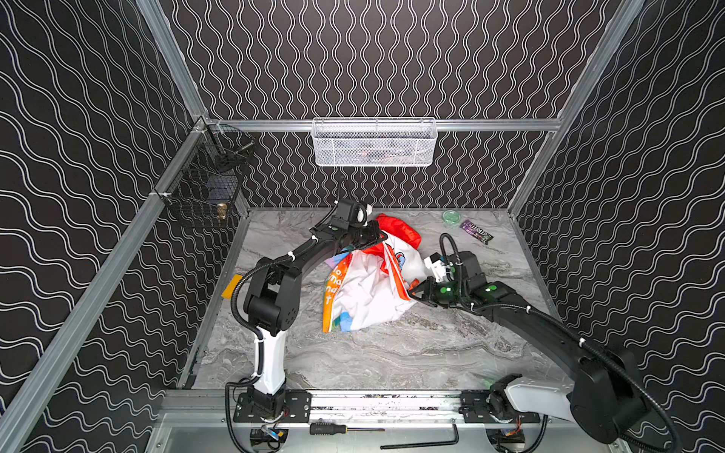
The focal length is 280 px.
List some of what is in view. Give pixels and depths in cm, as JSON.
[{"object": "green round lid", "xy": [452, 219], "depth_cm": 117.8}, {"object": "black allen key", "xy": [455, 430], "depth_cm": 71.9}, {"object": "purple snack wrapper", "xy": [467, 225], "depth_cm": 115.0}]
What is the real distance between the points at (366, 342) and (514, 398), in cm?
41.2
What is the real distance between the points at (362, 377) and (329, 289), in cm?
29.1
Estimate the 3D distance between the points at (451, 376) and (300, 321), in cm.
49.2
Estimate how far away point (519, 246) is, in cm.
110.4
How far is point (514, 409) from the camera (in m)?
0.634
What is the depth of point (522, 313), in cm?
53.9
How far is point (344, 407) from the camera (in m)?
0.769
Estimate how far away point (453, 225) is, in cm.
116.5
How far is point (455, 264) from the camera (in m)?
0.658
